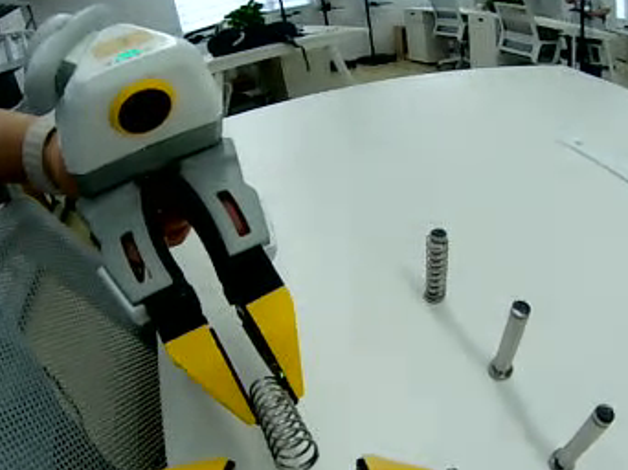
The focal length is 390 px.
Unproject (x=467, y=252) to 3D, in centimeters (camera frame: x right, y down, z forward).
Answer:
(13.5, 1.3, 32.4)

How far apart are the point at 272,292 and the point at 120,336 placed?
211mm

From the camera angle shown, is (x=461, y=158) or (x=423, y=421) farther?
(x=461, y=158)

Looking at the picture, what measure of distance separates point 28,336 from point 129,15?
4.603 metres

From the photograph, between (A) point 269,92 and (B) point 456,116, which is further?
(A) point 269,92

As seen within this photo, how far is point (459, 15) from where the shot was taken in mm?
3314

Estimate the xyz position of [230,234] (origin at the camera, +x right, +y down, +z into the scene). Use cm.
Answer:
(-3.8, -0.1, 17.5)

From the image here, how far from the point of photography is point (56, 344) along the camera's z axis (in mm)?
240

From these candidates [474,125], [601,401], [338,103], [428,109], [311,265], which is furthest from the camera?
[338,103]

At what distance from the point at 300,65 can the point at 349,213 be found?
254.3 cm

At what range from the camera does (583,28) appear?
2368 mm

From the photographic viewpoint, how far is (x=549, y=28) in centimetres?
266.3

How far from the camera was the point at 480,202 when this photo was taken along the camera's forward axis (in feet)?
1.267

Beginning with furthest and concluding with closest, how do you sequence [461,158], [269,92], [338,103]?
[269,92] → [338,103] → [461,158]

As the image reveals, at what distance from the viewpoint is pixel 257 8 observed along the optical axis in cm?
275.5

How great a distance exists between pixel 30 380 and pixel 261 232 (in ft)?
0.638

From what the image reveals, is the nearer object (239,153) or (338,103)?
(239,153)

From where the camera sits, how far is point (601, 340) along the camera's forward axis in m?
0.221

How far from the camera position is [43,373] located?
0.212 metres

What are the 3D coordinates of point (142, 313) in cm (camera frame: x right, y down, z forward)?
(-7.6, 3.3, 15.7)

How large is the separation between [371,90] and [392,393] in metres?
0.702

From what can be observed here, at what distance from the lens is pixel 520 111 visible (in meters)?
0.611

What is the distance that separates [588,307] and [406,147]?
1.097ft
